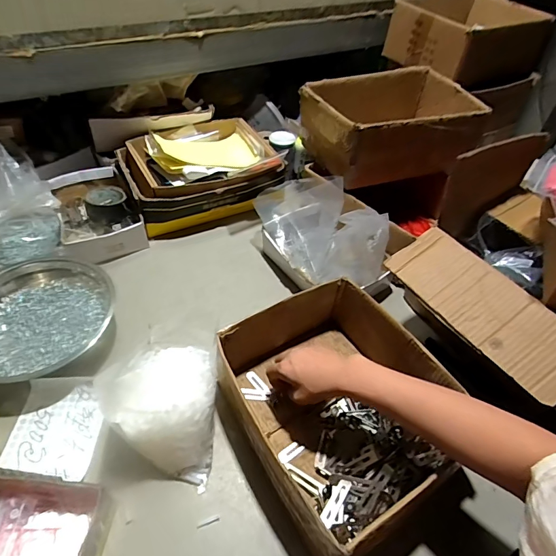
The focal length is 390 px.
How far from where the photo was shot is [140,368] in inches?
22.32

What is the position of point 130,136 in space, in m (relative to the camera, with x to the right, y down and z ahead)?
(-0.341, -0.329, 0.913)

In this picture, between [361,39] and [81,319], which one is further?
[361,39]

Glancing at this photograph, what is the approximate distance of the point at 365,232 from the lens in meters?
0.72

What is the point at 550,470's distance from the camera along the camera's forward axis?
0.34 metres

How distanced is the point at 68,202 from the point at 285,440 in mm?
725

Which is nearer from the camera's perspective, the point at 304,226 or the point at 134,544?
the point at 134,544

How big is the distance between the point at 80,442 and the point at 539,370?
0.64 m

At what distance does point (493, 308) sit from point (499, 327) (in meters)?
0.03

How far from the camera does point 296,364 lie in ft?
1.77

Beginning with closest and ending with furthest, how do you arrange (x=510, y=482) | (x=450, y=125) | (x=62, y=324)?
(x=510, y=482) → (x=62, y=324) → (x=450, y=125)

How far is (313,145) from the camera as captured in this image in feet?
2.85

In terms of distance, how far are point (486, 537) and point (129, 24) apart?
102.8cm

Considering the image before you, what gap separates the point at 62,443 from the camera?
22.51 inches

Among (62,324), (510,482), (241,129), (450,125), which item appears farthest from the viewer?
(241,129)

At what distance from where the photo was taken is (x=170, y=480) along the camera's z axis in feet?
1.78

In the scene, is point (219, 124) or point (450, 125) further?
point (219, 124)

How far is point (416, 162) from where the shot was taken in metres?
0.87

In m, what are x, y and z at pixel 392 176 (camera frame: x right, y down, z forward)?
(0.256, -0.227, 0.879)

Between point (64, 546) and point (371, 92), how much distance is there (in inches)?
39.86

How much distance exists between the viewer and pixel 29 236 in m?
0.77

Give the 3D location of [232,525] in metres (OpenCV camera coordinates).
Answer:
(-0.061, 0.327, 0.520)

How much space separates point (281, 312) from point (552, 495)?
0.41m
